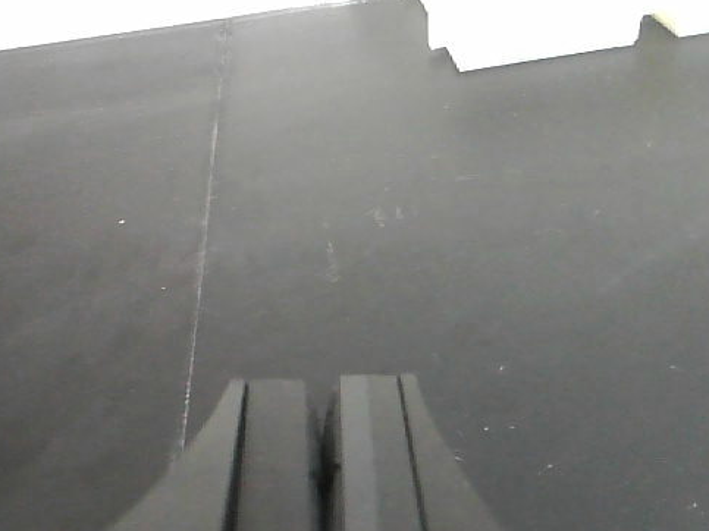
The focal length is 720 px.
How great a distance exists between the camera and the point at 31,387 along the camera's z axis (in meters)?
0.320

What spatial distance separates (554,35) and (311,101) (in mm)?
180

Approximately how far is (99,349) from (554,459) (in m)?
0.206

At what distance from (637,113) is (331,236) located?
0.215 meters

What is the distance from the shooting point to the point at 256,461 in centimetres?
9.3

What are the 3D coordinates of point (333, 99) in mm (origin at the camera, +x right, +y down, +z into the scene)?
(-15, -122, 526)

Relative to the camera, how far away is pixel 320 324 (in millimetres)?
337

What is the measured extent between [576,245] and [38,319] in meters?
0.270

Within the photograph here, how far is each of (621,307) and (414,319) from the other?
0.090 metres

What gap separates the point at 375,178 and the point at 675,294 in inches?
7.00

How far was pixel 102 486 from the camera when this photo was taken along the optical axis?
273 millimetres

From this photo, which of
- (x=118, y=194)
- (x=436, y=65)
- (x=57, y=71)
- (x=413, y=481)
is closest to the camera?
(x=413, y=481)

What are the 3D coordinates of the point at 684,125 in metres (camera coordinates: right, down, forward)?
(0.196, -0.084, 0.441)

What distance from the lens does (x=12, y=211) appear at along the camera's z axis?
1.463 feet

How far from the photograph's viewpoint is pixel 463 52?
0.533 metres

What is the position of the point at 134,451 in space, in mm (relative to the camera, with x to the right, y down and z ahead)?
(-87, 73, 286)

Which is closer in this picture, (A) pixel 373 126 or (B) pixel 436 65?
(A) pixel 373 126

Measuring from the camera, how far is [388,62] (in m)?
0.570

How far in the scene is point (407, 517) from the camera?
0.082 metres

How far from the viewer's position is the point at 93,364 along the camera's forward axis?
330 millimetres

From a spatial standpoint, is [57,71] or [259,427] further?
[57,71]

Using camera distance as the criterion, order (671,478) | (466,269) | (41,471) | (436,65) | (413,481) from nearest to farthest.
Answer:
(413,481)
(671,478)
(41,471)
(466,269)
(436,65)
